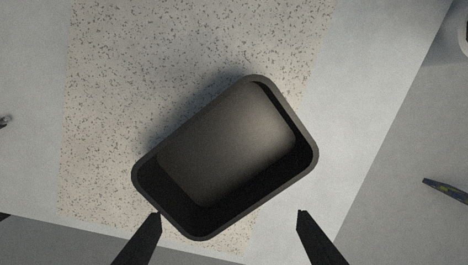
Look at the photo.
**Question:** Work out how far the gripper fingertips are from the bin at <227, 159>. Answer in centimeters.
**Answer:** 17.9 centimeters

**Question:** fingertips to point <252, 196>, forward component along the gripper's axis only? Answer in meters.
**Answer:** 0.129 meters

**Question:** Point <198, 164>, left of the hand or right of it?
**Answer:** left

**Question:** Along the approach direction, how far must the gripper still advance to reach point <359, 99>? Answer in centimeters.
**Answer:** 17.9 centimeters

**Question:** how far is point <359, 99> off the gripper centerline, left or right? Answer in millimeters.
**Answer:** right 189 millimeters

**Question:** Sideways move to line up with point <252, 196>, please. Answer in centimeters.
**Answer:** right 3.0 centimeters

